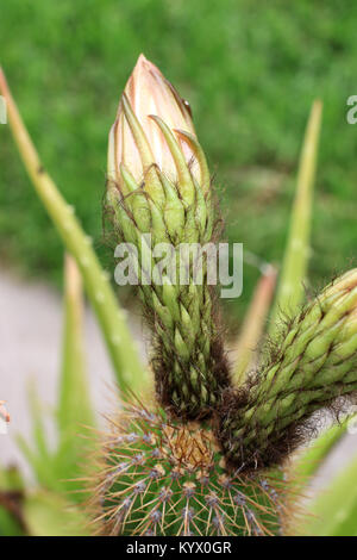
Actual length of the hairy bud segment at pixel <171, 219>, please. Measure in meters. approx. 0.133 metres
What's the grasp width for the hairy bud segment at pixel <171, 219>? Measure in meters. approx. 0.035 metres
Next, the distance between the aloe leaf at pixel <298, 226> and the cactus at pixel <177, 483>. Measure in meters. approx. 0.247 metres
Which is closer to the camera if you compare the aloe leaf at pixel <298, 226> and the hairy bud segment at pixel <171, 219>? the hairy bud segment
